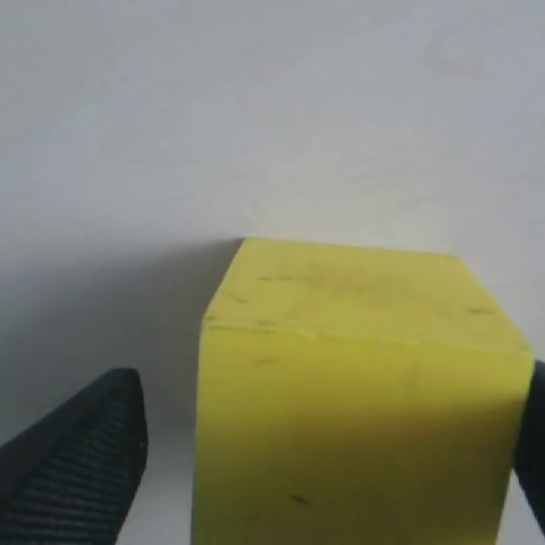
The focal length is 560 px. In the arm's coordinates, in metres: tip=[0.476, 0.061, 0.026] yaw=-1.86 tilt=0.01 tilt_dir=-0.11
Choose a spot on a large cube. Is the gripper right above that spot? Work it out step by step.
Large cube: pixel (363, 377)
Going straight down, the gripper lands at: (327, 407)
Gap right in the image ≈ 0.007 m
Gap up in the image ≈ 0.017 m
Image right, in the arm's axes = (cos(yaw), sin(yaw)) = (cos(-1.86), sin(-1.86)) = (-0.285, -0.958)
Image up, in the arm's axes = (-sin(yaw), cos(yaw)) = (0.958, -0.285)
Move = gap right · image right + gap up · image up = 0.007 · (-0.285, -0.958) + 0.017 · (0.958, -0.285) = (0.014, -0.012) m
Target = tip + move = (0.476, 0.061) + (0.014, -0.012) = (0.490, 0.049) m
Distance to move = √(0.014² + (-0.012)²) = 0.018 m
Lined up (within 0.02 m)? 0.018 < 0.02, so yes
